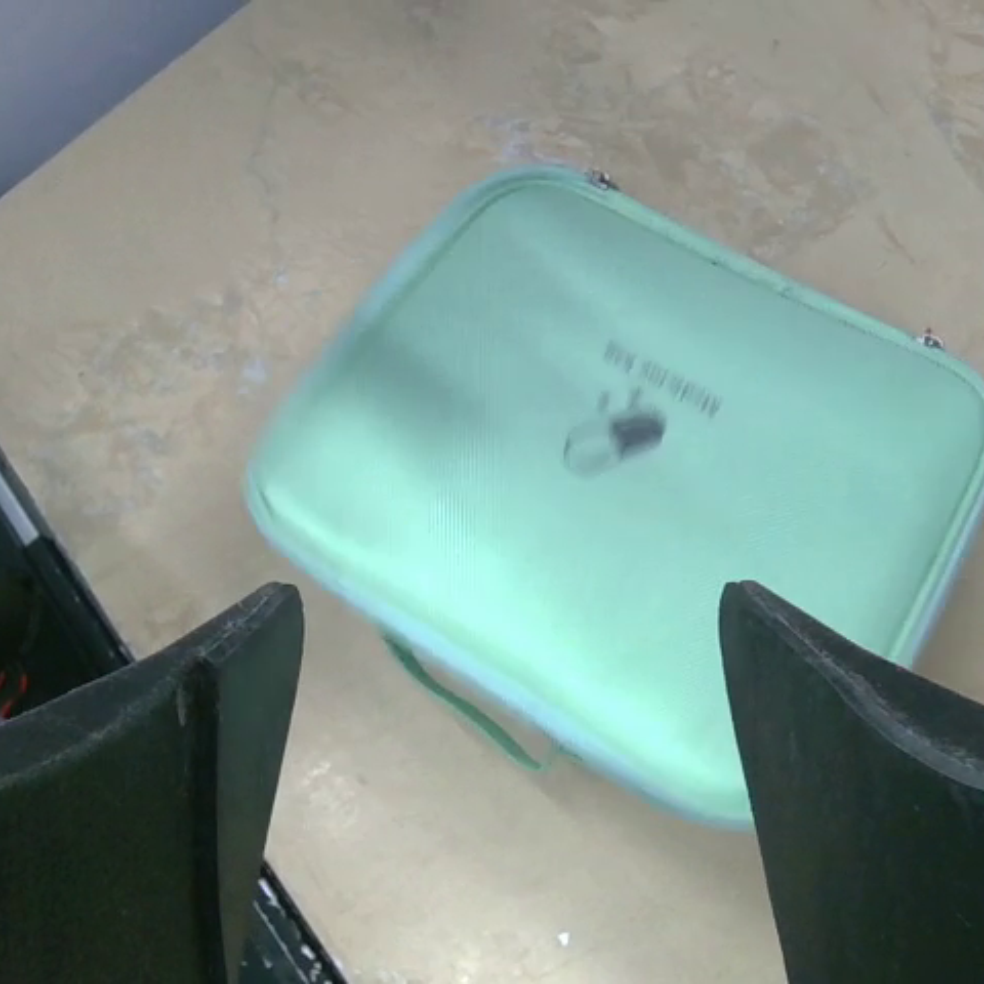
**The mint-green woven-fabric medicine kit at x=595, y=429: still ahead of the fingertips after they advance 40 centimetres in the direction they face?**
no

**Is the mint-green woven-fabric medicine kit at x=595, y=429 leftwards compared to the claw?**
no

